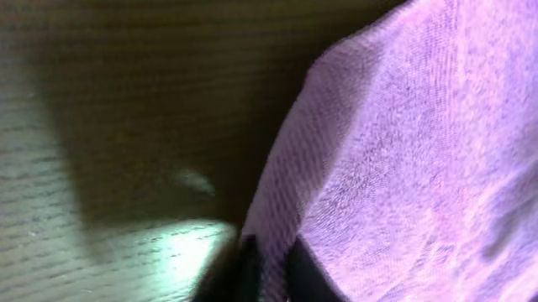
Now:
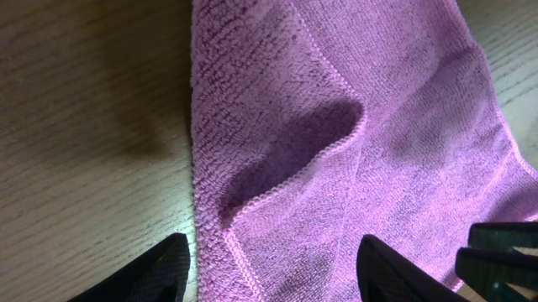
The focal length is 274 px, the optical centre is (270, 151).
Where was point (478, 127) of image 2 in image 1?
out of view
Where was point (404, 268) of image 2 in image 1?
on the gripper
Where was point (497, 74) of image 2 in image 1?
out of view
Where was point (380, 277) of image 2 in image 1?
on the gripper
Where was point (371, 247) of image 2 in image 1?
on the gripper
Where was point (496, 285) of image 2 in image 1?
out of view
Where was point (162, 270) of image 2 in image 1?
on the gripper
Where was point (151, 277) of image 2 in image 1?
on the gripper
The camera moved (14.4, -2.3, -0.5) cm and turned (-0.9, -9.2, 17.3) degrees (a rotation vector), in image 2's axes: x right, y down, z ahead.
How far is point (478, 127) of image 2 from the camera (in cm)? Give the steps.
Match in image 1: out of view, so can't triangulate
Depth by eye ≈ 18.0 cm
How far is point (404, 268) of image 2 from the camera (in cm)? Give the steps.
Match in image 1: it moves with the camera, so can't triangulate
Depth by eye ≈ 6.8 cm
